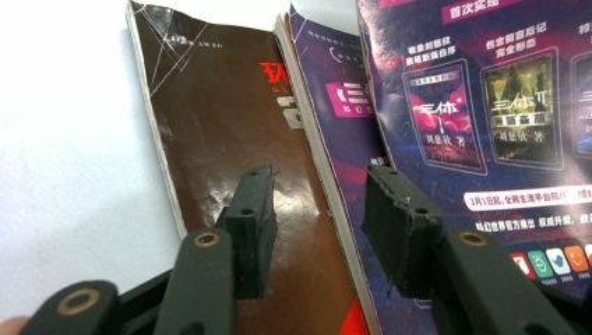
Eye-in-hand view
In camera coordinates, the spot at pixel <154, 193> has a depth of 12.1 centimetres.
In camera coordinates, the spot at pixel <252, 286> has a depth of 7.2 centimetres.
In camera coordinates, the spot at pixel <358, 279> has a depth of 12.8 centimetres.
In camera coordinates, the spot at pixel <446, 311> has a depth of 6.5 centimetres.
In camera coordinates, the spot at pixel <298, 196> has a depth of 14.3 centimetres.
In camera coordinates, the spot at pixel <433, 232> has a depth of 7.1 centimetres.
